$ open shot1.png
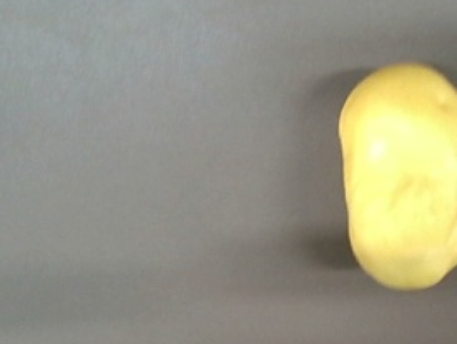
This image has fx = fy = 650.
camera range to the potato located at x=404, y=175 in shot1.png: 23.6cm
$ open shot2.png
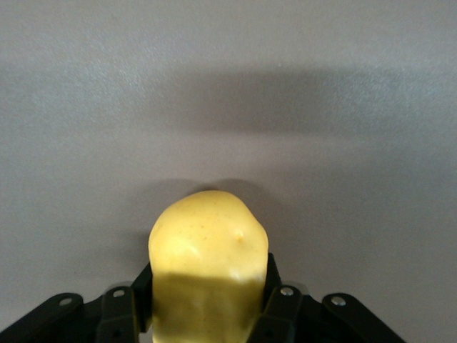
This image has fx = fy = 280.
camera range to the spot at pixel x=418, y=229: 15.8cm
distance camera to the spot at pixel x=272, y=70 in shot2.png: 13.4cm
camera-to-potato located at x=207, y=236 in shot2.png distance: 11.8cm
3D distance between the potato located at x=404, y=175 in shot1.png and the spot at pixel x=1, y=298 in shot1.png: 21.1cm
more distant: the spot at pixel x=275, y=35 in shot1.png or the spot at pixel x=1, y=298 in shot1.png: the spot at pixel x=1, y=298 in shot1.png
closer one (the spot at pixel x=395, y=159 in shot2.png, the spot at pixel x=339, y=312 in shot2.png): the spot at pixel x=339, y=312 in shot2.png
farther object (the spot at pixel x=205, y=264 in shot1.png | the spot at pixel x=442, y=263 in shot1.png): the spot at pixel x=205, y=264 in shot1.png
